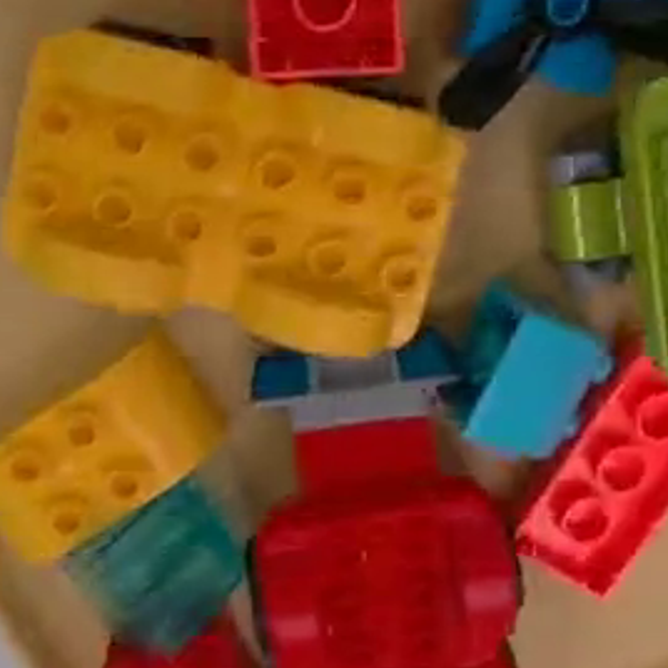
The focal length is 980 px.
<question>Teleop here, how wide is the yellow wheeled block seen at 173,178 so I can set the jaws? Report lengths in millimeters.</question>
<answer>Close to 51mm.</answer>
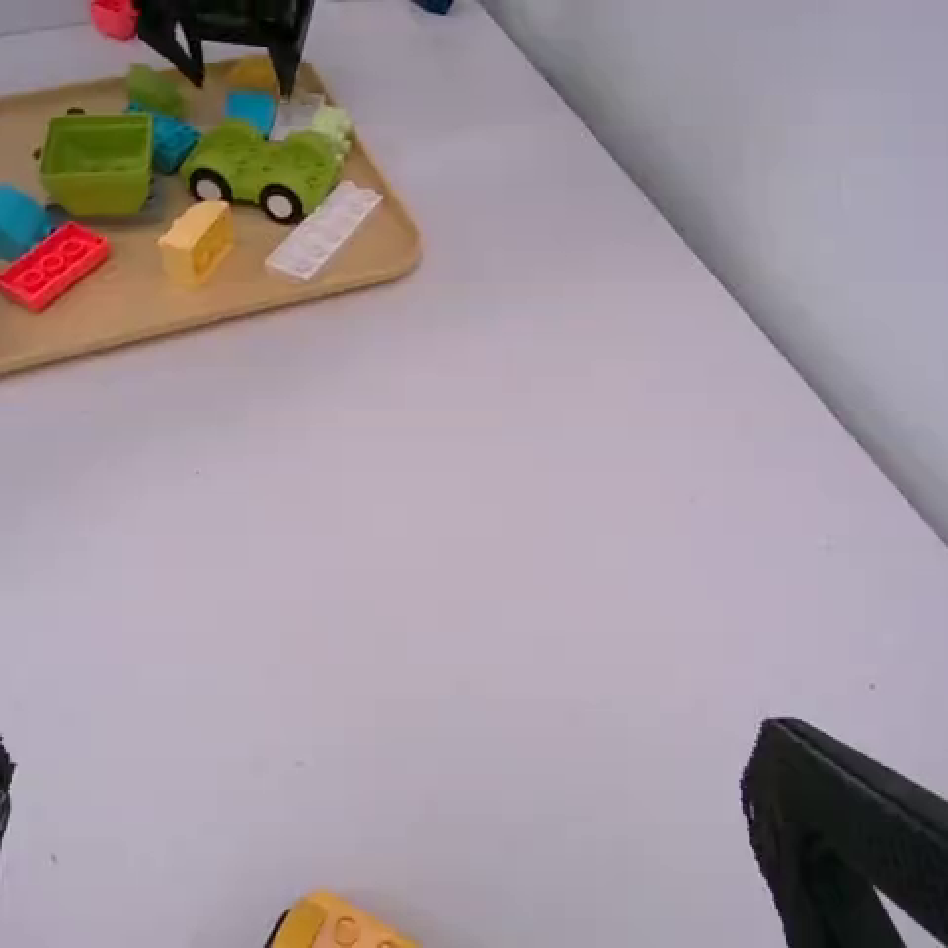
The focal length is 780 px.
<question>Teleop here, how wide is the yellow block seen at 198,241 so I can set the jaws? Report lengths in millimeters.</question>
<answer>Close to 34mm.</answer>
